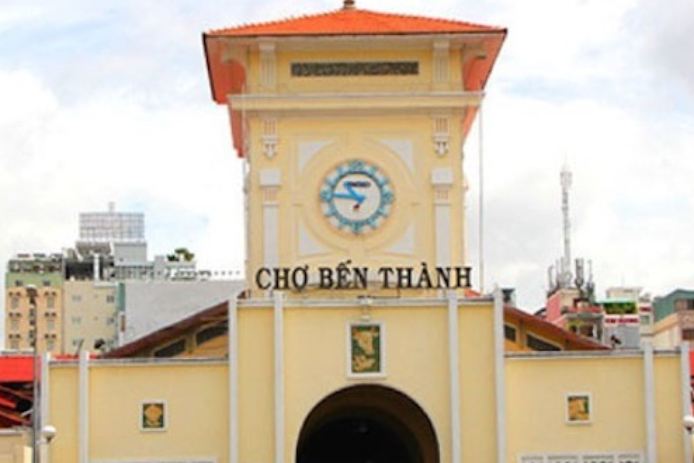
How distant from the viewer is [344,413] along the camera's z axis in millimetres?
50937

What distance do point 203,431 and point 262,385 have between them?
6.66ft

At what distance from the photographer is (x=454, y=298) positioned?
4491cm

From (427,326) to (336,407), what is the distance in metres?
5.40

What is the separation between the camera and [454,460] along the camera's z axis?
1731 inches

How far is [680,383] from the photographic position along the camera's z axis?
44.8 meters

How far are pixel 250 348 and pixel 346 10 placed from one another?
513 inches

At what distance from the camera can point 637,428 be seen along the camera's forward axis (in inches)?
1755

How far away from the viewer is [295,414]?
4440 cm

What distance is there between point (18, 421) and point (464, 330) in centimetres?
1278

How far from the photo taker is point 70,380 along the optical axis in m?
44.4

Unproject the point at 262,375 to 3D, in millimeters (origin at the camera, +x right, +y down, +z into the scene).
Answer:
(-2295, 3888, 44477)

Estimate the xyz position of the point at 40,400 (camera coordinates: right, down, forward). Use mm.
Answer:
(-8133, 4482, 43487)

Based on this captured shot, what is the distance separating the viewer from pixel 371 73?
49.1 meters

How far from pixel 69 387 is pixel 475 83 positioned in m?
15.8

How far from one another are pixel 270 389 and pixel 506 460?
662 centimetres

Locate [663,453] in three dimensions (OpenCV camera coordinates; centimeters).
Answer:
(853, 599, 4448)

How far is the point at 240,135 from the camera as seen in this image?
2111 inches
